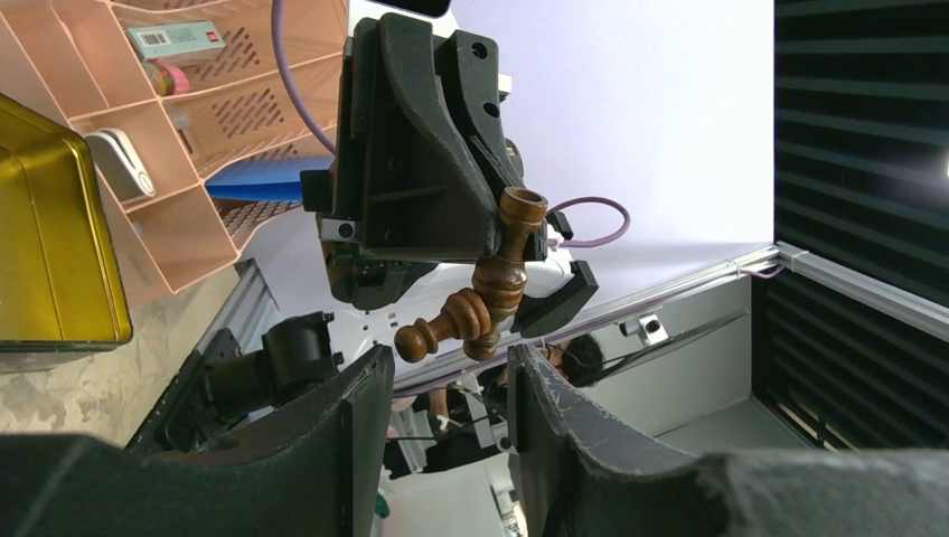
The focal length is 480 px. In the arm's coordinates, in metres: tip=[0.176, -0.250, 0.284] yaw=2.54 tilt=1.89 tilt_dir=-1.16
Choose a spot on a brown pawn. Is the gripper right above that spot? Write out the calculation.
Brown pawn: pixel (462, 321)
Going straight down, the gripper lands at: (456, 354)
Offset right in the image ~ -0.008 m
Offset up in the image ~ -0.006 m (measured parallel to the ground, though from here the point appears above the landing spot)
Image right, in the arm's axes = (cos(yaw), sin(yaw)) = (cos(2.54), sin(2.54)) = (-0.824, 0.566)
Image up, in the arm's axes = (-sin(yaw), cos(yaw)) = (-0.566, -0.824)
Move = offset right * image right + offset up * image up = -0.008 * (-0.824, 0.566) + (-0.006) * (-0.566, -0.824) = (0.010, 0.000) m
Target = tip + move = (0.176, -0.250) + (0.010, 0.000) = (0.186, -0.250) m
Distance to move = sqrt(0.010**2 + 0.000**2) = 0.010 m
Lined up (within 0.02 m)? 0.010 < 0.02, so yes
